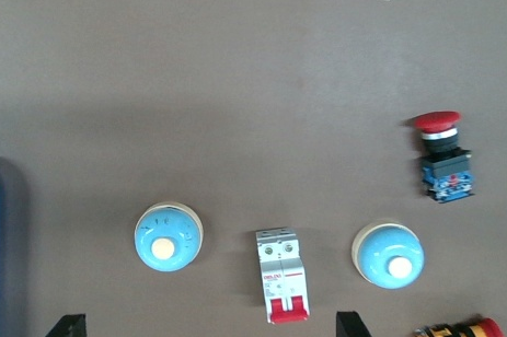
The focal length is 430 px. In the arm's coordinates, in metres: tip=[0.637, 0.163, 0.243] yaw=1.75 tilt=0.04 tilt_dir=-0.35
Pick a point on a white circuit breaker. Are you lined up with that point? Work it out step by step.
White circuit breaker: pixel (278, 245)
Where the gripper would land: (230, 190)
Gap right in the image ≈ 0.043 m
Gap up in the image ≈ -0.041 m
Image right, in the arm's axes = (cos(yaw), sin(yaw)) = (cos(1.75), sin(1.75)) = (-0.178, 0.984)
Image up, in the arm's axes = (-sin(yaw), cos(yaw)) = (-0.984, -0.178)
Move = gap right × image right + gap up × image up = 0.043 × (-0.178, 0.984) + (-0.041) × (-0.984, -0.178) = (0.033, 0.050) m
Target = tip + move = (0.637, 0.163) + (0.033, 0.050) = (0.670, 0.213) m
Distance to move = √(0.033² + 0.050²) = 0.060 m
Lined up (within 0.02 m)? 0.060 ≥ 0.02, so no
